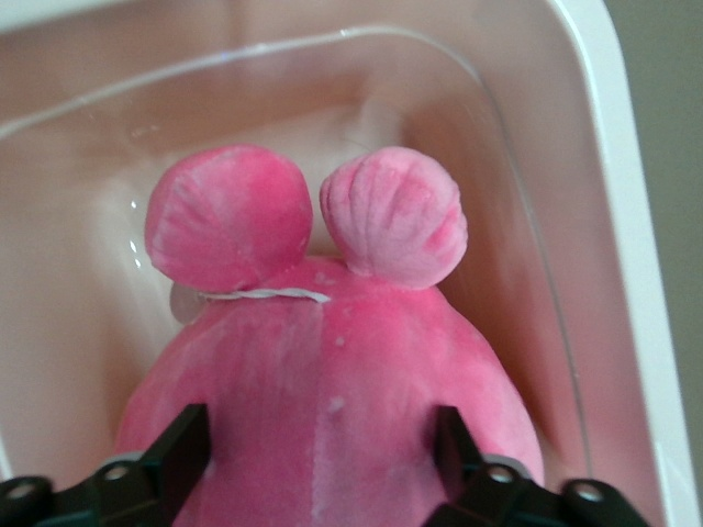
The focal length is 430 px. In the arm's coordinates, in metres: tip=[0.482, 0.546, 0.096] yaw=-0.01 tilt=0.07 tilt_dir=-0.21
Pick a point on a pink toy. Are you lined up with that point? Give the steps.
Pink toy: at (323, 381)
Going straight down, the gripper lands at: (326, 419)
Offset right in the image ≈ -0.001 m
Offset up in the image ≈ 0.019 m
Image right, in the arm's axes = (cos(yaw), sin(yaw)) = (cos(-0.01), sin(-0.01)) = (1.000, -0.010)
Image up, in the arm's axes = (-sin(yaw), cos(yaw)) = (0.010, 1.000)
Move = offset right · image right + offset up · image up = -0.001 · (1.000, -0.010) + 0.019 · (0.010, 1.000) = (-0.001, 0.019) m
Target = tip + move = (0.482, 0.546) + (-0.001, 0.019) = (0.481, 0.565) m
Distance to move = √((-0.001)² + 0.019²) = 0.019 m
Lined up (within 0.02 m)? 0.019 < 0.02, so yes
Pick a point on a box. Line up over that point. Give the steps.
Box: at (509, 90)
Going straight down, the gripper lands at: (326, 419)
Offset right in the image ≈ 0.068 m
Offset up in the image ≈ 0.123 m
Image right, in the arm's axes = (cos(yaw), sin(yaw)) = (cos(-0.01), sin(-0.01)) = (1.000, -0.010)
Image up, in the arm's axes = (-sin(yaw), cos(yaw)) = (0.010, 1.000)
Move = offset right · image right + offset up · image up = 0.068 · (1.000, -0.010) + 0.123 · (0.010, 1.000) = (0.069, 0.122) m
Target = tip + move = (0.482, 0.546) + (0.069, 0.122) = (0.551, 0.668) m
Distance to move = √(0.069² + 0.122²) = 0.140 m
Lined up to begin with (within 0.02 m)? 0.140 ≥ 0.02, so no
